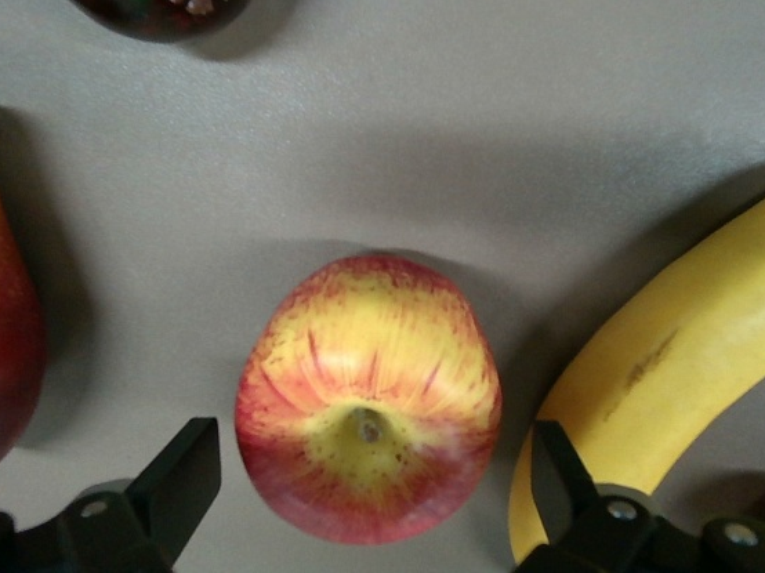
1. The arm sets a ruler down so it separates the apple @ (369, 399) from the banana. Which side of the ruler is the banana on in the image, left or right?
right
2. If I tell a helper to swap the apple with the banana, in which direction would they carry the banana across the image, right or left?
left
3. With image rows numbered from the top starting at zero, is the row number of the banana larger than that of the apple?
no
